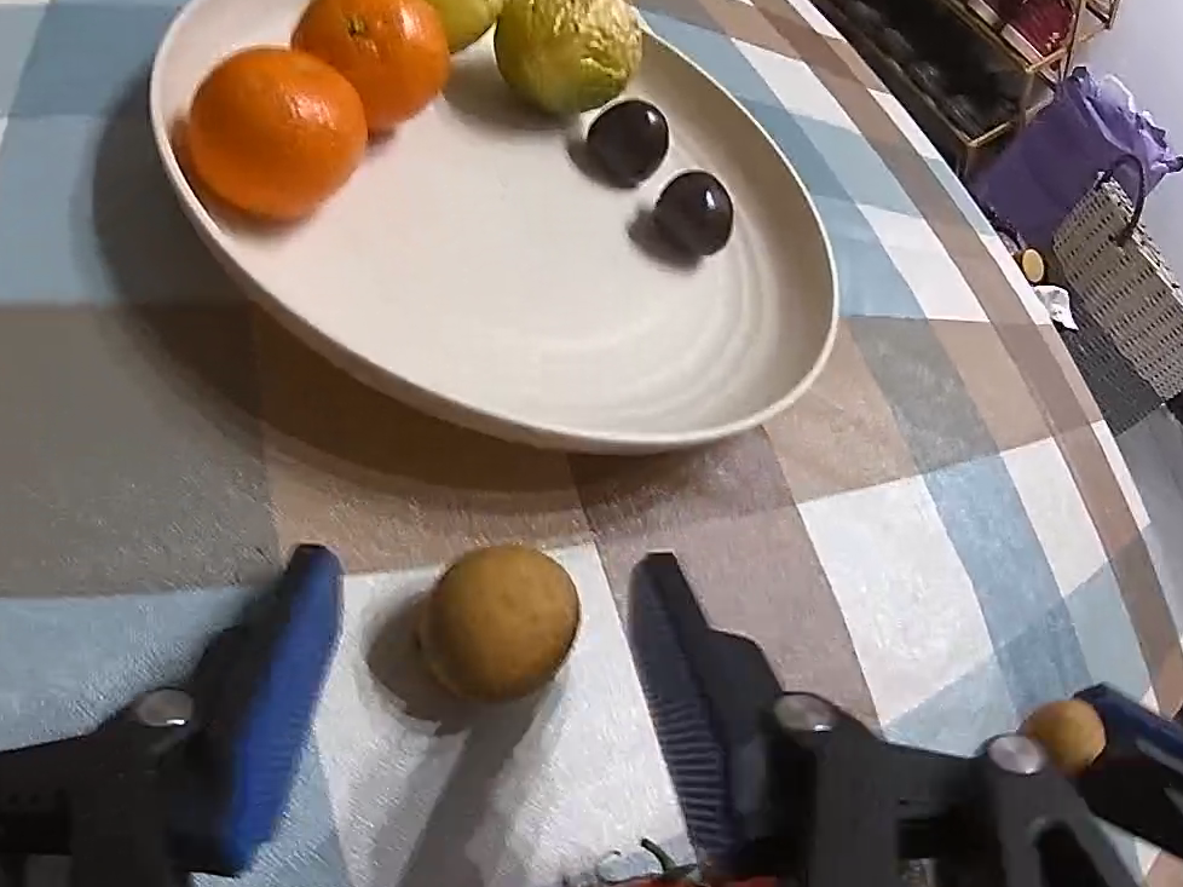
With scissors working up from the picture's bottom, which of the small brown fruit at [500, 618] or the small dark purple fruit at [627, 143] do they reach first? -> The small brown fruit
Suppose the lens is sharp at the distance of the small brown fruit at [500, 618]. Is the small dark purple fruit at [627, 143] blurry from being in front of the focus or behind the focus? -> Behind the focus
